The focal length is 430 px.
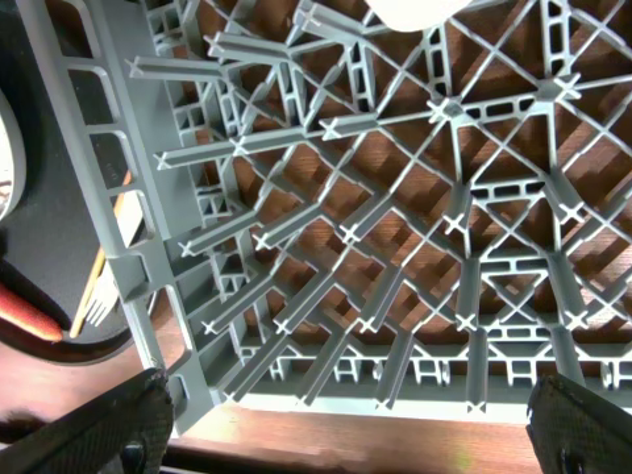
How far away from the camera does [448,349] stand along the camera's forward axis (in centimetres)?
31.3

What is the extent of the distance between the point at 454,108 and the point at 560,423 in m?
0.21

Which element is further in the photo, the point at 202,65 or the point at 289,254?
the point at 289,254

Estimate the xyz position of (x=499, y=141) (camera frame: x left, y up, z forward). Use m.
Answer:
(-0.110, 0.057, 0.248)

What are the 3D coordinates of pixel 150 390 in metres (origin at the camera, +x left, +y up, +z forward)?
(0.033, -0.031, 0.088)

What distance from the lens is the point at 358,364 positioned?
34.2cm

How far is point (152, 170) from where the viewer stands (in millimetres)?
309

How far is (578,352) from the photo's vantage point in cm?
27.4

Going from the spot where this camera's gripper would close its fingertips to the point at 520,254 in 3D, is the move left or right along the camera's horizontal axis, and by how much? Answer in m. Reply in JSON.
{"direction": "right", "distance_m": 0.125}

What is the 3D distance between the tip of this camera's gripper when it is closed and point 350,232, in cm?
13.4

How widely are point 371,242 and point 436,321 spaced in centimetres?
7.7

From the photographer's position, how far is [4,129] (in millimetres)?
392

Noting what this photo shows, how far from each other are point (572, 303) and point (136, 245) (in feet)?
0.87

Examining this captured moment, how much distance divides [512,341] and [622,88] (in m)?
0.17

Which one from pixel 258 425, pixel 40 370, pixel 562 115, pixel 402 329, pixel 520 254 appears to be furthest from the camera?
pixel 40 370

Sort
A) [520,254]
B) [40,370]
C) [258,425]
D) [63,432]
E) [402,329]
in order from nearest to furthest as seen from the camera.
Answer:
1. [63,432]
2. [520,254]
3. [402,329]
4. [258,425]
5. [40,370]

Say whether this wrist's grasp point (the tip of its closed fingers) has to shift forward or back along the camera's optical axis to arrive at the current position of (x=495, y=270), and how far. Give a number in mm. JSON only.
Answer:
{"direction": "forward", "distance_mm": 179}

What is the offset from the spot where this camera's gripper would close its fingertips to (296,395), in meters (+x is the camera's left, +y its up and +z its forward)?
(0.019, -0.067, 0.180)

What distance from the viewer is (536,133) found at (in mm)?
247

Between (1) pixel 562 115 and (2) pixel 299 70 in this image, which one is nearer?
(1) pixel 562 115

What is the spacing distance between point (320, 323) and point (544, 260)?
0.17 m

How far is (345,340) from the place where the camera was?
33.3 cm

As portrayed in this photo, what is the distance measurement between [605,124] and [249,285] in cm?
25.3

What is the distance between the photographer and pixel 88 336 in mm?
470

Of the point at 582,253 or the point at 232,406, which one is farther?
the point at 232,406

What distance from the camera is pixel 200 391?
340 mm

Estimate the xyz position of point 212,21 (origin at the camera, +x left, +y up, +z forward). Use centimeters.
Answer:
(7.2, 15.1, 30.6)
